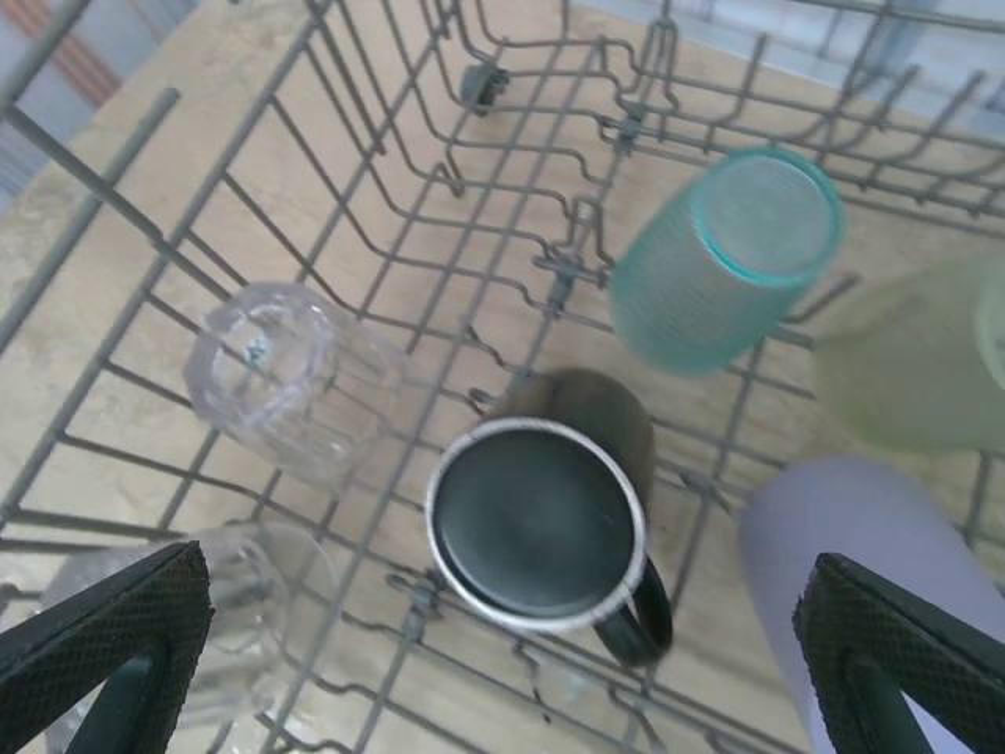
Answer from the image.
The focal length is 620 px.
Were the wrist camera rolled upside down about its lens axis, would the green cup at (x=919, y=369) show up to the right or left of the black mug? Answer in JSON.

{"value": "left"}

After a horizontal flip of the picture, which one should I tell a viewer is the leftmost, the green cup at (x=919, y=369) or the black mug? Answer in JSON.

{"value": "the green cup"}

